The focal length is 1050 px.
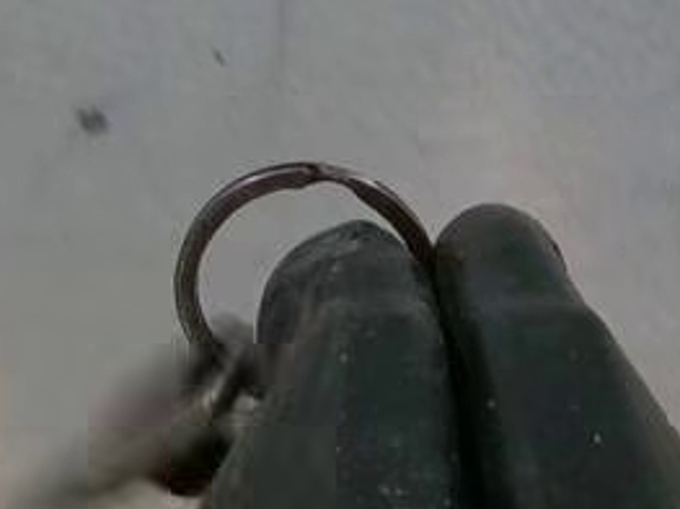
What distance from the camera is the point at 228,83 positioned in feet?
0.713

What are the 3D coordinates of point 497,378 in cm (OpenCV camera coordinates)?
(1.1, 0.8, 7.0)

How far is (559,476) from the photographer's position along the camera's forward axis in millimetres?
63

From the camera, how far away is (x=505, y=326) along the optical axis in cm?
7.5

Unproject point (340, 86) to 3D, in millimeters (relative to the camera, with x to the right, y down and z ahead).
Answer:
(0, -34, 207)

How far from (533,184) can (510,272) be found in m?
0.120

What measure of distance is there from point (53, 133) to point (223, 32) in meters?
0.056

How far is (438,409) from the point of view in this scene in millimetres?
69

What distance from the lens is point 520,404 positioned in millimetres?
67

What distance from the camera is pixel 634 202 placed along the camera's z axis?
7.66 inches

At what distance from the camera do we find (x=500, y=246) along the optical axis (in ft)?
0.294

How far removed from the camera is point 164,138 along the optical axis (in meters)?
0.231

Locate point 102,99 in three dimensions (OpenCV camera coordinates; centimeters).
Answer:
(-5.4, -3.5, 23.3)

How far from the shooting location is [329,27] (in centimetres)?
20.2

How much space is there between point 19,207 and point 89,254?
22mm

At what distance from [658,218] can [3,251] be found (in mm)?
164
